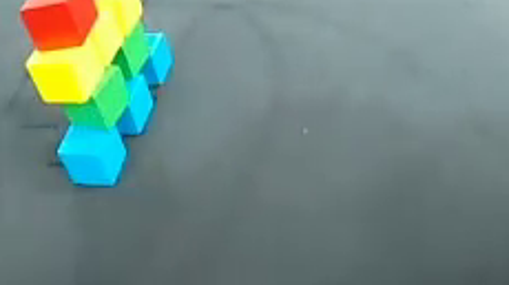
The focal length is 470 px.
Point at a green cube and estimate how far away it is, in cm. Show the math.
Pixel: (105, 109)
Endpoints: (80, 125), (125, 82)
Apparent span = √((125 − 80)² + (125 − 82)²) = 62 px
Real span ≈ 3.8 cm
Depth = focal length × real span ÷ apparent span = 470 × 3.8 ÷ 62 = 28.8 cm
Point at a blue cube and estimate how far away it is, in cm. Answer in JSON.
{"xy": [89, 153], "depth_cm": 27.0}
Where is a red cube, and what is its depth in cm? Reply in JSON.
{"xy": [60, 12], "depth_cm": 21.8}
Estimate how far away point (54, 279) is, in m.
0.257
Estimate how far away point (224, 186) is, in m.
0.282
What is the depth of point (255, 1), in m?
0.402
